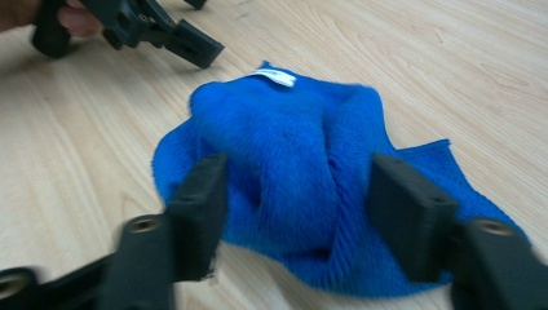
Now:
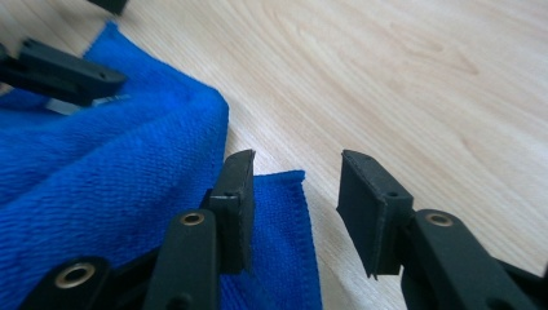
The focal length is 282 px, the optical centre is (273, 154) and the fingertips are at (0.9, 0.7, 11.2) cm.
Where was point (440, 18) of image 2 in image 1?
[521, 61]
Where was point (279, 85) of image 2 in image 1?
[403, 104]
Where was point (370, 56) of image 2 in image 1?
[470, 87]
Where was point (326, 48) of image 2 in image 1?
[433, 79]
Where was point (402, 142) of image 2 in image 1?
[509, 151]
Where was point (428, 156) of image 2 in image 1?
[532, 162]
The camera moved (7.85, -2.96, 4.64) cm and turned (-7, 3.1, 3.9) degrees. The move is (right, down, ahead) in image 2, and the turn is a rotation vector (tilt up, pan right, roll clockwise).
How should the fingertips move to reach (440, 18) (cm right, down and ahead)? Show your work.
Match in image 1: (521, 61)
Lens distortion: small
Corrected for the turn = (521, 61) rotated by (7, -3.1, -3.9) degrees = (499, 10)
Parallax in x = 499 - 440 = 59 px
Pixels from centre = 499 - 273 = 226 px
Depth = (focal length * move right - pixels from centre * move ahead) / parallax = (282 * 7.85 - 226 * 4.64) / 59 = (2213.7 - 1048.64) / 59 = 1165.06 / 59 = 19.7 cm
Right of the camera: about 11.8 cm
Down from the camera: about -9.6 cm
Offset = (right, down, depth) - fingertips = (11.8, -9.6, 19.7) - (0.9, 0.7, 11.2) = (10.9, -10.3, 8.5) cm
Between the fingers? no
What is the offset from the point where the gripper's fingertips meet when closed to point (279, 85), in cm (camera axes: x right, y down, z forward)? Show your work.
Match in image 1: (403, 104)
Lens distortion: small
Corrected for the turn = (403, 104) rotated by (7, -3.1, -3.9) degrees = (384, 61)
Parallax in x = 384 - 279 = 105 px
Pixels from centre = 384 - 273 = 111 px
Depth = (focal length * move right - pixels from centre * move ahead) / parallax = (282 * 7.85 - 111 * 4.64) / 105 = (2213.7 - 515.04) / 105 = 1698.66 / 105 = 16.2 cm
Right of the camera = (x - centre x) * depth / focal length = (279 - 273) * 16.2 / 282 = 0.3 cm
Down from the camera = (y - centre y) * depth / focal length = (85 - 154) * 16.2 / 282 = -4.0 cm
Offset = (right, down, depth) - fingertips = (0.3, -4.0, 16.2) - (0.9, 0.7, 11.2) = (-0.6, -4.7, 5.0) cm
Between the fingers? no
